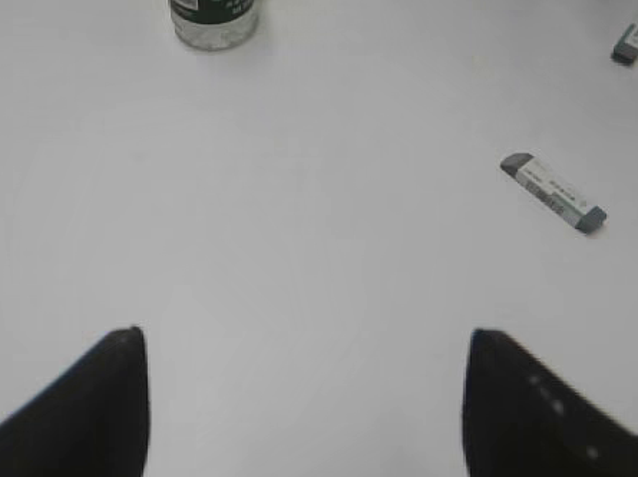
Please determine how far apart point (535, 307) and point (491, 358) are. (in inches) 11.4 in
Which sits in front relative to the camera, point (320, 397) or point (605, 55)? point (320, 397)
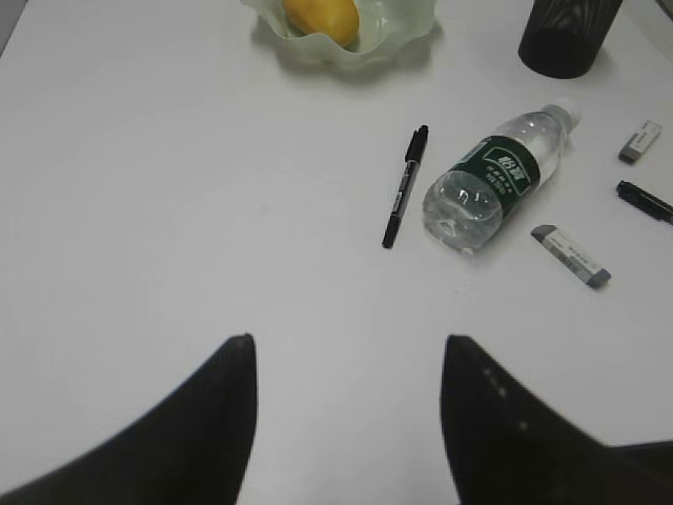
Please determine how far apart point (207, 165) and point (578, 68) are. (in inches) 15.1 in
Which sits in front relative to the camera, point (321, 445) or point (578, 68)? point (321, 445)
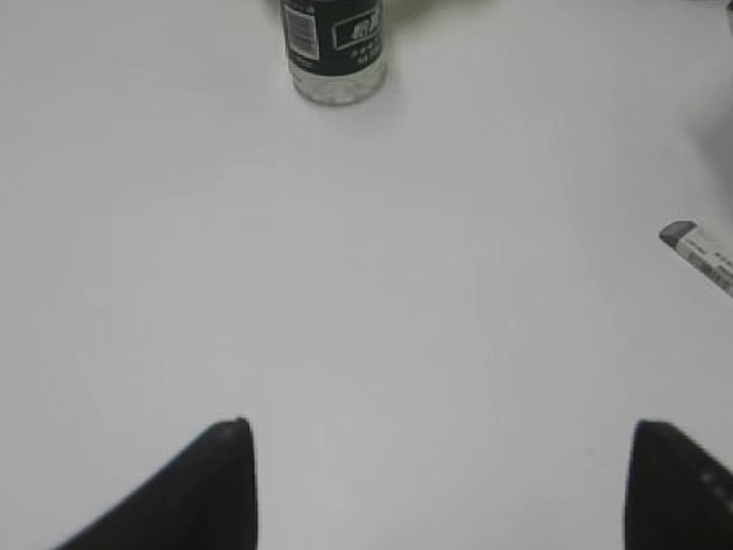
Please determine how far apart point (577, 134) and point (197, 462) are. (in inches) 15.9 in
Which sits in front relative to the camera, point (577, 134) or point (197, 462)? point (197, 462)
